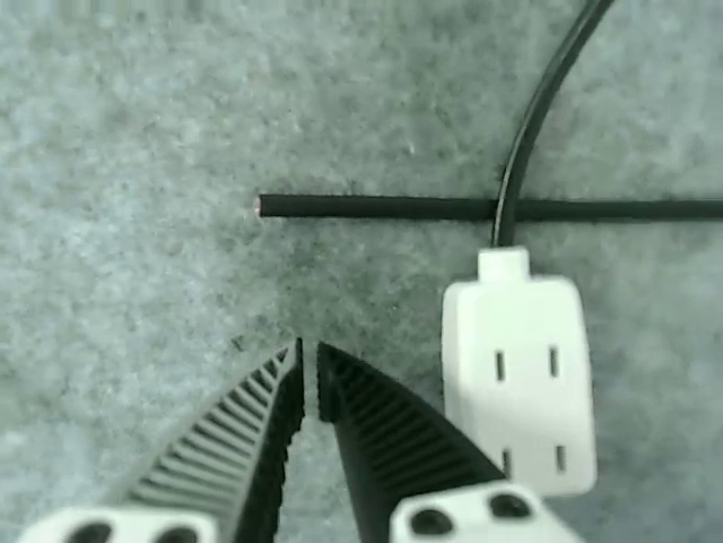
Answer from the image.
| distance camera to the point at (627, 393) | 5 in. |
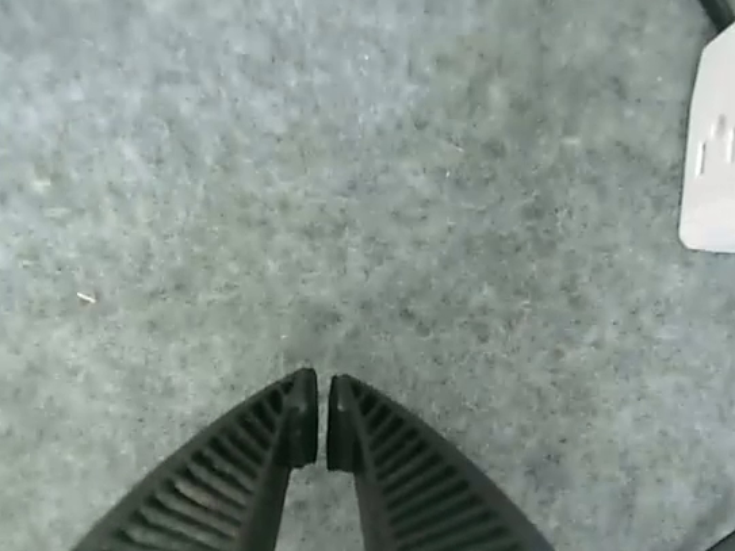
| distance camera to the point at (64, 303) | 5 in. |
